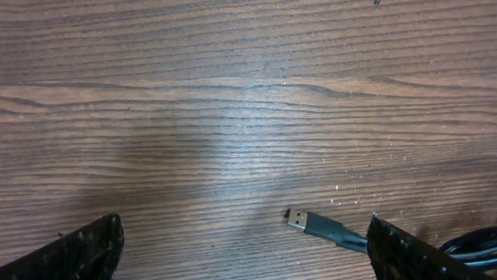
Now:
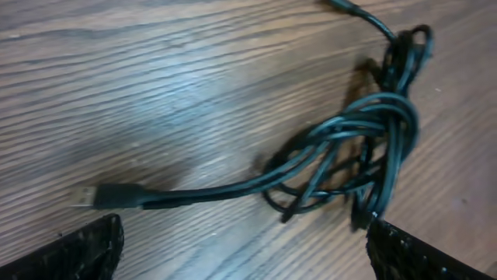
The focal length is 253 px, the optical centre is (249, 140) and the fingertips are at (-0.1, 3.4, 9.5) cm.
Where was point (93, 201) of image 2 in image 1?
[305, 225]
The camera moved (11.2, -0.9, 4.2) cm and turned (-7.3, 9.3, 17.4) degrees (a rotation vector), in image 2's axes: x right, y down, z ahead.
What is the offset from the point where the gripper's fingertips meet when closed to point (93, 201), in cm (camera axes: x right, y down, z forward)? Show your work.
Match in image 1: (305, 225)
Lens distortion: small
Without the rotation = (305, 225) rotated by (7.3, -9.3, -17.4) degrees = (279, 176)
Parallax in x = 279 - 93 = 186 px
Pixels from centre = 279 - 249 = 30 px
Depth = (focal length * move right - pixels from centre * move ahead) / parallax = (253 * 11.2 - 30 * 4.2) / 186 = (2833.6 - 126) / 186 = 2707.6 / 186 = 14.6 cm
Right of the camera = (x - centre x) * depth / focal length = (93 - 249) * 14.6 / 253 = -9.0 cm
Down from the camera = (y - centre y) * depth / focal length = (201 - 140) * 14.6 / 253 = 3.5 cm
From the fingertips = (right, down, depth) - fingertips = (-9.0, 3.5, 14.6) - (-0.1, 3.4, 9.5) = (-8.9, 0.1, 5.1) cm
Between the fingers? no
